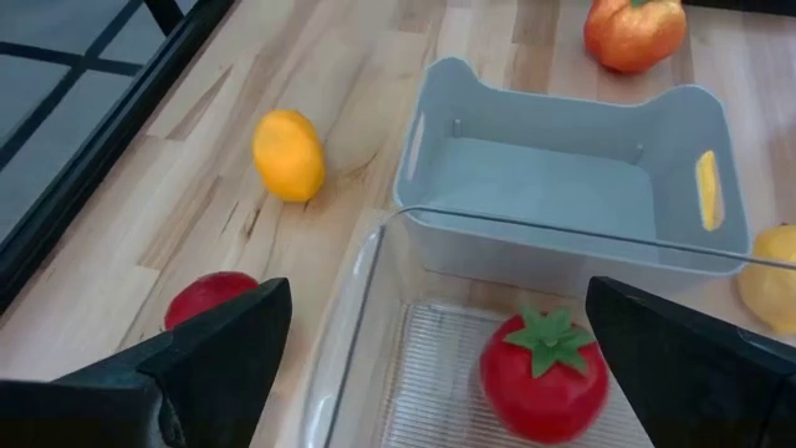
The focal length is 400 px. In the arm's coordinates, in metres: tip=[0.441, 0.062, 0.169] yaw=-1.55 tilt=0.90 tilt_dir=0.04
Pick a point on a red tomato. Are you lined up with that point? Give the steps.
Red tomato: pixel (545, 372)
Where the gripper would land if it went straight down: (425, 398)
Error right in the picture ≈ 0.058 m
Error up in the picture ≈ 0.003 m
Picture right, in the arm's axes = (cos(yaw), sin(yaw)) = (cos(-1.55), sin(-1.55)) = (0.021, -1.000)
Picture up, in the arm's axes = (-sin(yaw), cos(yaw)) = (1.000, 0.021)
Move = error right × picture right + error up × picture up = 0.058 × (0.021, -1.000) + 0.003 × (1.000, 0.021) = (0.004, -0.058) m
Target = tip + move = (0.441, 0.062) + (0.004, -0.058) = (0.445, 0.004) m
Length of the move = √(0.004² + (-0.058)²) = 0.058 m
Lined up (within 0.02 m)? 0.058 ≥ 0.02, so no
